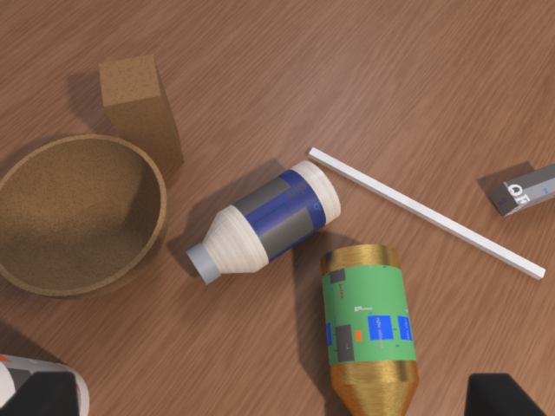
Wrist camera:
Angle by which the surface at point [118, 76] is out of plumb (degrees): 90
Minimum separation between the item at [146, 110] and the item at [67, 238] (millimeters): 5
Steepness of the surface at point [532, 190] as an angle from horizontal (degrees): 0
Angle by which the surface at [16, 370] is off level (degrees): 90
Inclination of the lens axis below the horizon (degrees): 65
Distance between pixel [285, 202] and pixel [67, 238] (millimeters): 186
